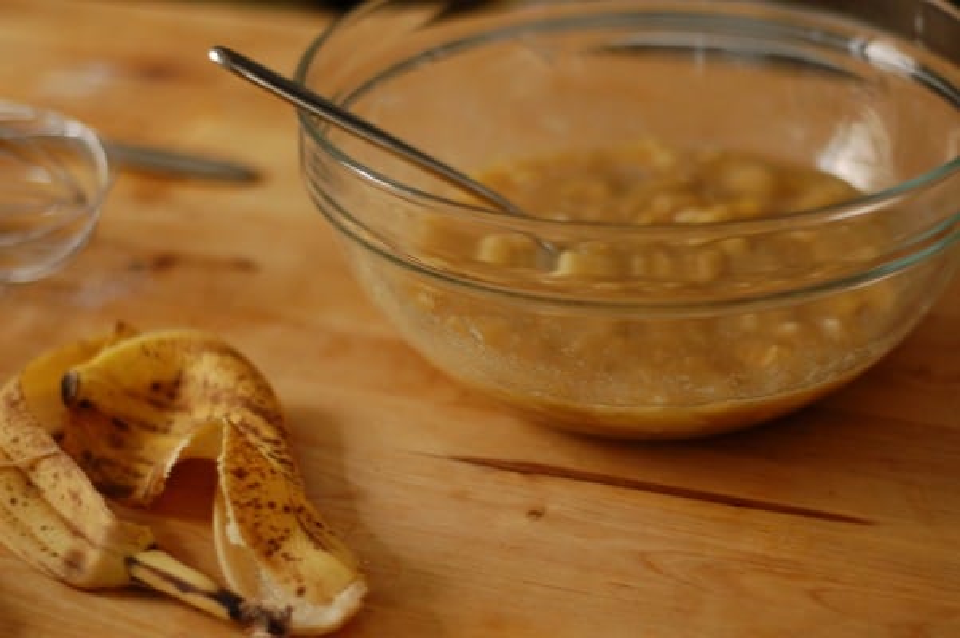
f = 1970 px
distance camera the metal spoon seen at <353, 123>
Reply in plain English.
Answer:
Along the camera's viewing axis, the metal spoon seen at <353, 123> is 0.596 m out.
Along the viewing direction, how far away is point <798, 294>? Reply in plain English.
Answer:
Point <798, 294> has a depth from the camera of 0.560 m.
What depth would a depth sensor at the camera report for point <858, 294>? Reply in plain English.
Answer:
The camera is separated from point <858, 294> by 0.575 m.
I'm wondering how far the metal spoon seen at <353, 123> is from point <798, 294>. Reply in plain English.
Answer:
distance from point <798, 294> to the metal spoon seen at <353, 123> is roughly 0.143 m
